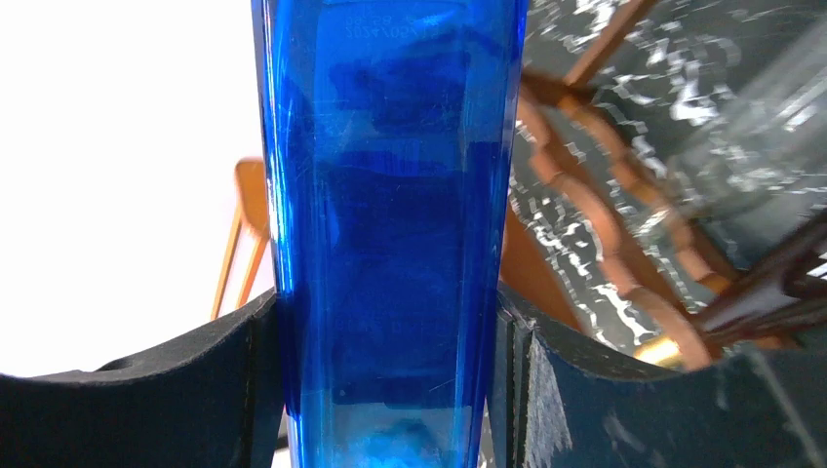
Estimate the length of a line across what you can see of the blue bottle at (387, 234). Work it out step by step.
True size ≈ 5.8 cm
Edge pixels: (272, 234), (501, 234)
Apparent size = 501 − 272 = 229 px
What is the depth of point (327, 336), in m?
0.111
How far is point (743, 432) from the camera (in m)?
0.037
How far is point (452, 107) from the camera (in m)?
0.096
